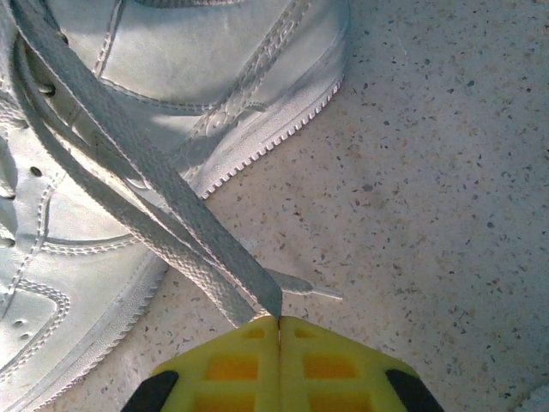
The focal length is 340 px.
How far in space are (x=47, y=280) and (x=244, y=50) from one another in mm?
105

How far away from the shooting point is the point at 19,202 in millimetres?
97

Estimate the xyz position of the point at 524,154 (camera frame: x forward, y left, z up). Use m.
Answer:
(0.173, -0.130, 0.029)

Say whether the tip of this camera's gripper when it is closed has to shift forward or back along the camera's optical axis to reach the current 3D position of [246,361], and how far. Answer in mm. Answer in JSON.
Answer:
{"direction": "back", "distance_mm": 22}

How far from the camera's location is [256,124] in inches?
6.03

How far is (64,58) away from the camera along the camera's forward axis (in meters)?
0.080

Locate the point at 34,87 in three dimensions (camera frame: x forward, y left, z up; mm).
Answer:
(82, 60, 30)

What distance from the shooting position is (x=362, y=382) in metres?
0.059

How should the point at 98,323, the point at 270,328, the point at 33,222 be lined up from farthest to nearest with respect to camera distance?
the point at 98,323 > the point at 33,222 > the point at 270,328

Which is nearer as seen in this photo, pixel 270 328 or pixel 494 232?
pixel 270 328

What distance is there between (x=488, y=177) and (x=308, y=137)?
0.096 meters

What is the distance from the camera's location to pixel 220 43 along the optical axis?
4.12 inches

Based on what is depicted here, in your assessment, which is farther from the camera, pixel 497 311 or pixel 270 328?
pixel 497 311

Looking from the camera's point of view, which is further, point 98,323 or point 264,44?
point 98,323

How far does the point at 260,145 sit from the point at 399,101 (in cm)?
8.3

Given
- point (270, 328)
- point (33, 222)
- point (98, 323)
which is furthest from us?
point (98, 323)

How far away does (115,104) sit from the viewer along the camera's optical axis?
0.274ft

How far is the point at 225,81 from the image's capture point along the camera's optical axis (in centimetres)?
11.6

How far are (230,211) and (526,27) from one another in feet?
0.649

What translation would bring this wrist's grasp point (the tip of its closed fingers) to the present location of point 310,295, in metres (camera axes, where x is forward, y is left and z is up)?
(0.074, -0.016, -0.008)

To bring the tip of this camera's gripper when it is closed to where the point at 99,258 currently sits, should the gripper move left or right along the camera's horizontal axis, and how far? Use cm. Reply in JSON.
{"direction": "left", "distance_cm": 6.8}

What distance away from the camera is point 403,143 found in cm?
18.1

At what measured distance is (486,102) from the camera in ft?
0.596

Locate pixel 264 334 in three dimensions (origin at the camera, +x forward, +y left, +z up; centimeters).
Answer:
(7.9, 0.3, -2.9)

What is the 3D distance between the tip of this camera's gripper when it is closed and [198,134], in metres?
0.076

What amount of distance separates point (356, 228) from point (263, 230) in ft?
0.157
